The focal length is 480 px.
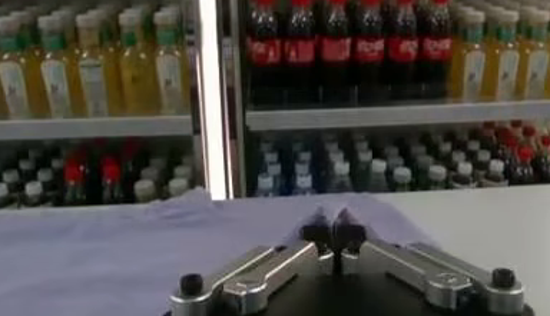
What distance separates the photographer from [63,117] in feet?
3.183

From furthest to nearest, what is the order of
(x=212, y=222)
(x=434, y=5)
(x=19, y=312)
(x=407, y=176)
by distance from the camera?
(x=407, y=176)
(x=434, y=5)
(x=212, y=222)
(x=19, y=312)

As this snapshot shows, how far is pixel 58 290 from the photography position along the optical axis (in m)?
0.343

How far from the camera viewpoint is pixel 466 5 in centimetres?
103.1

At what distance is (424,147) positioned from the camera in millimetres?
1151

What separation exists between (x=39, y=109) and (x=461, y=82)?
2.810 feet

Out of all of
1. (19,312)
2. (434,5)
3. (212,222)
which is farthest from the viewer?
(434,5)

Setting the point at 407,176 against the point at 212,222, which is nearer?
the point at 212,222

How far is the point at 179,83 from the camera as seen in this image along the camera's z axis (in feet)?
3.099

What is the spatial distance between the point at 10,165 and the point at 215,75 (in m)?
0.615

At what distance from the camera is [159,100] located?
0.974 meters

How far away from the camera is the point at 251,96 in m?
0.974

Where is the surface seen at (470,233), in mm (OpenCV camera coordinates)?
(162, 63, 384)

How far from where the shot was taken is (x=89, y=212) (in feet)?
1.458

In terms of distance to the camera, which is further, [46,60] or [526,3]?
[526,3]

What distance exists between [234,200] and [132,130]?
0.567 meters

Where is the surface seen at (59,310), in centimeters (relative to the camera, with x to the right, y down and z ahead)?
(-13.7, 9.8, 32.3)

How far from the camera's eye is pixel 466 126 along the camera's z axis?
1.219 metres

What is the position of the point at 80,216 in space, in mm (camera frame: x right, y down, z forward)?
(-169, 51, 437)

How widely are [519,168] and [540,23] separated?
0.315 metres

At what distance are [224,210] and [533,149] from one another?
0.893 m

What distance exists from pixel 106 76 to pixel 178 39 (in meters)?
0.157

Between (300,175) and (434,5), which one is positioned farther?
(300,175)
